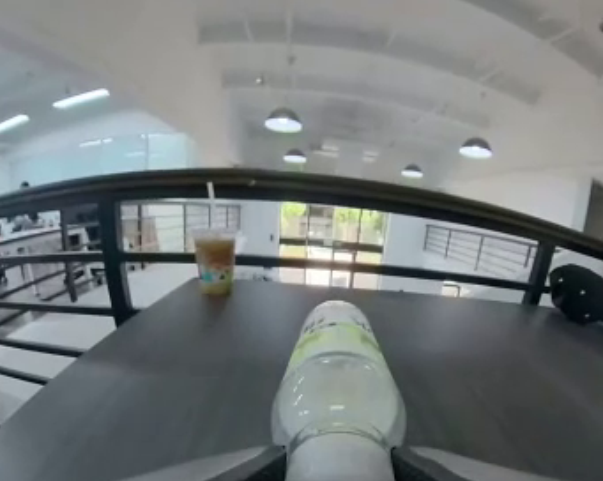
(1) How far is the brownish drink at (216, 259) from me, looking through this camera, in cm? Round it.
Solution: About 51 cm from the camera.
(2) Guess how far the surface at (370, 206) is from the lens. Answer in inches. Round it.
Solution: 29 in or so.
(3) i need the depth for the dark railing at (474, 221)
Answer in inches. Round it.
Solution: The depth is 28 in.
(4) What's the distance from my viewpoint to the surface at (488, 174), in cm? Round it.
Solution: It's roughly 511 cm from the lens.
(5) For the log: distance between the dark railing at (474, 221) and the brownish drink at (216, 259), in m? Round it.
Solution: Somewhere around 0.71 m.
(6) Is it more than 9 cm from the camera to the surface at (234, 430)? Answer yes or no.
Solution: Yes
